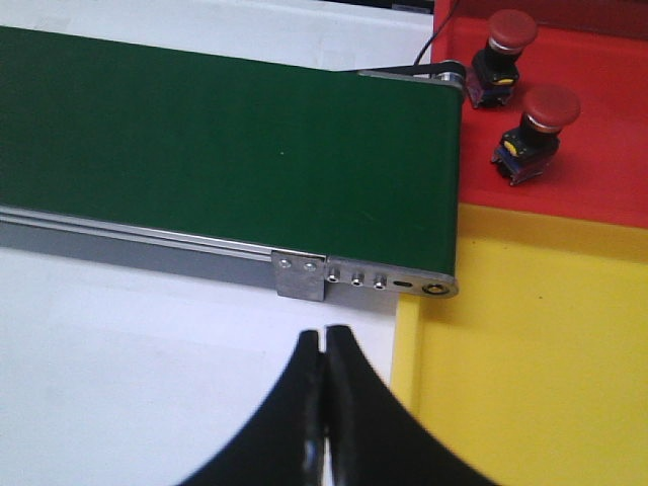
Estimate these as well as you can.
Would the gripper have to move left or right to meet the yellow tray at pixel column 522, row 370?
Should be right.

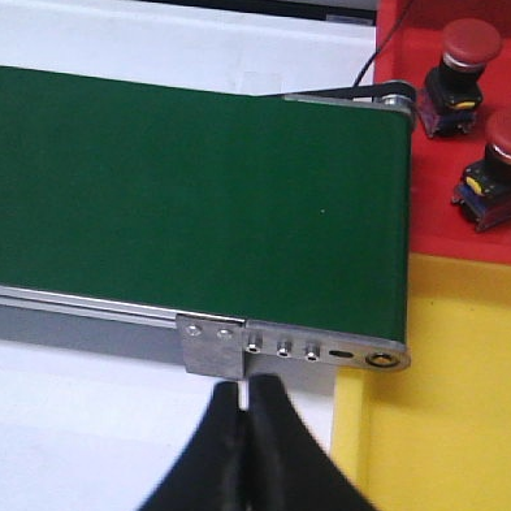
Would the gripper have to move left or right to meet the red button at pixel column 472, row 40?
Should be right.

